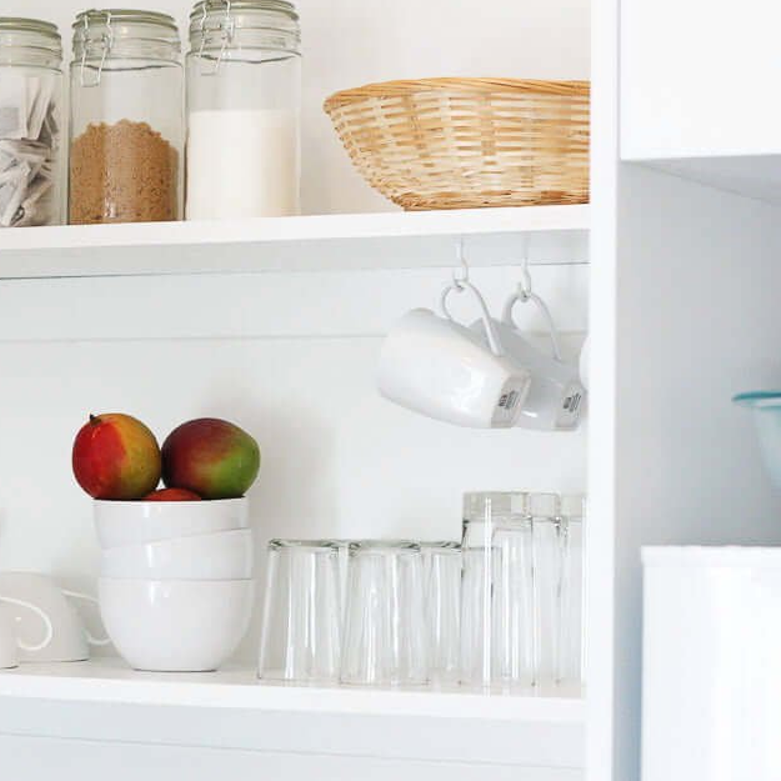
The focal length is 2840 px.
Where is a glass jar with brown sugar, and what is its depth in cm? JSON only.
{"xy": [126, 120], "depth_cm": 274.7}
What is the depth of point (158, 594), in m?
2.632
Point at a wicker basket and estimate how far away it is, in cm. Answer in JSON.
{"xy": [469, 140], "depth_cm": 248.6}
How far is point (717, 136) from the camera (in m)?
2.271
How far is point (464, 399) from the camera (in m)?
2.551
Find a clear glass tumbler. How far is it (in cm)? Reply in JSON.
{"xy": [497, 590], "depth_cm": 257.3}
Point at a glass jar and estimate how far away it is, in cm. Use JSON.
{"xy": [243, 109], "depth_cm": 269.4}
